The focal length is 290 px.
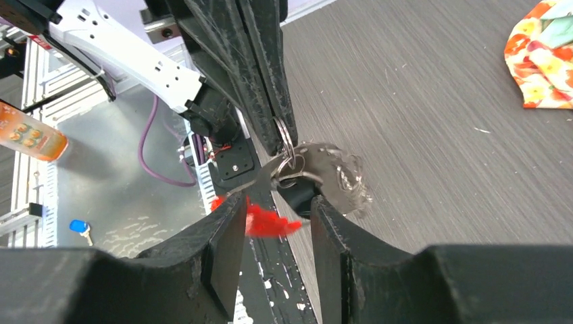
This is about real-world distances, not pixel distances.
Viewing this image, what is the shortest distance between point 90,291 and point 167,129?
0.665 m

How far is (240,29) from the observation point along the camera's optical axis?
4.32 inches

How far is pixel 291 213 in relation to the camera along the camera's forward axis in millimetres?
510

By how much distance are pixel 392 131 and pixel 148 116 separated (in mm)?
535

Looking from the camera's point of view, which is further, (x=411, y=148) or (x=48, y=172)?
(x=48, y=172)

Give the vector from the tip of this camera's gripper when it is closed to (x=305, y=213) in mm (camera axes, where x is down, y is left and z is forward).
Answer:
(7, -15, 3)

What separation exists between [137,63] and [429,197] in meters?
0.487

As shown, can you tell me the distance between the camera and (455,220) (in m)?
0.446

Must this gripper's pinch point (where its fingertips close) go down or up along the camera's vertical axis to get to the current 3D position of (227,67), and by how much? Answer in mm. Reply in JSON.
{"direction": "up", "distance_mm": 60}

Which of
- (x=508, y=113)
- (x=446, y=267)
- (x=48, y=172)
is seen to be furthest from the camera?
(x=48, y=172)

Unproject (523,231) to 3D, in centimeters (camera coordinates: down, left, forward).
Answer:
(9.6, -34.8, 41.8)

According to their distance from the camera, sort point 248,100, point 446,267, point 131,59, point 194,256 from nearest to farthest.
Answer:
point 446,267 < point 194,256 < point 248,100 < point 131,59

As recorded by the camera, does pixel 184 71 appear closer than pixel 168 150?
Yes

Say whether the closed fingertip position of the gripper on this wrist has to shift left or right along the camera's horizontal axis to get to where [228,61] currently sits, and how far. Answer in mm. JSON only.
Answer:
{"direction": "left", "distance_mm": 18}

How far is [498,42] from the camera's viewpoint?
53.7 cm

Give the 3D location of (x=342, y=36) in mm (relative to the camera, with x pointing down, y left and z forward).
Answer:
(-280, -130, 631)

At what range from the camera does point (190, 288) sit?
0.205 ft

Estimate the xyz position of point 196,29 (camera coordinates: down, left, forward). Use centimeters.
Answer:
(-6.4, 4.0, 13.6)

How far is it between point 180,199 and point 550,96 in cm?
65.9

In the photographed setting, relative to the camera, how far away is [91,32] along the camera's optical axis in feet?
1.243

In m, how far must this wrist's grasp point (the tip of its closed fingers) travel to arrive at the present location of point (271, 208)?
0.378

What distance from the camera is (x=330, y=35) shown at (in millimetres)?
640

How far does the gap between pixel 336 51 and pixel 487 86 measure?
0.946ft

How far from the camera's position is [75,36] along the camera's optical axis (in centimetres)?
37.3

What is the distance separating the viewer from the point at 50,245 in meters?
0.608

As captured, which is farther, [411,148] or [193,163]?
[193,163]

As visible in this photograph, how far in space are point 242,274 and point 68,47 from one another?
1.973ft
